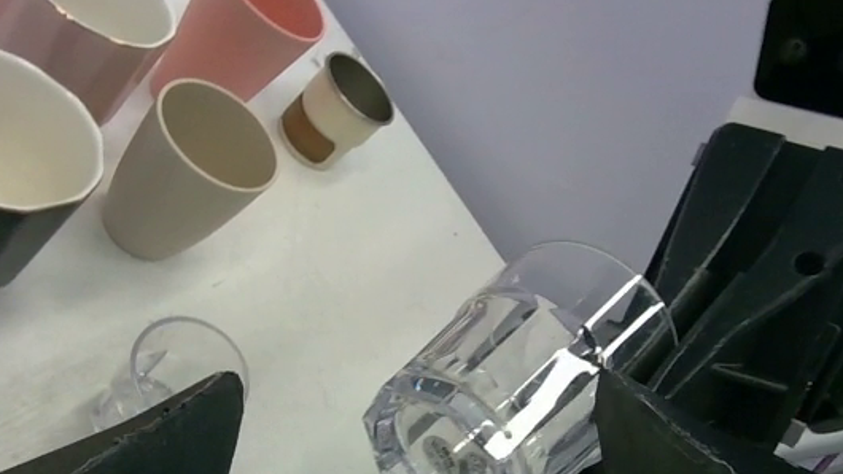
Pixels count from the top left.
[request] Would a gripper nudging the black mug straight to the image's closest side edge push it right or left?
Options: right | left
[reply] left
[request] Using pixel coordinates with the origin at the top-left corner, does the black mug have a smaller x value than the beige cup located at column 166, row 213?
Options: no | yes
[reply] yes
